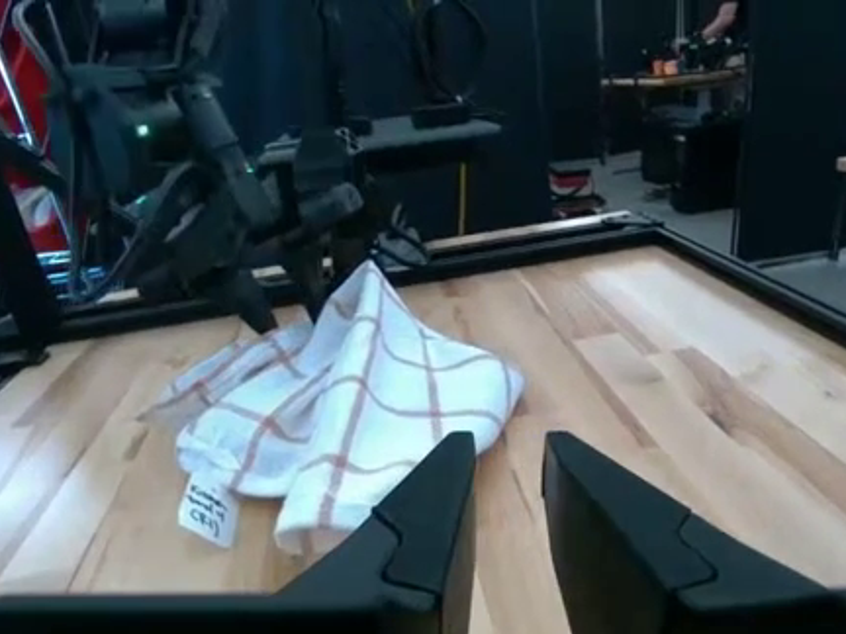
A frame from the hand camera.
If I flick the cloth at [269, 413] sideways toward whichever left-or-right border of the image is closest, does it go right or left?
left
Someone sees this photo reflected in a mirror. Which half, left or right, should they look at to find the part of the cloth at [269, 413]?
right
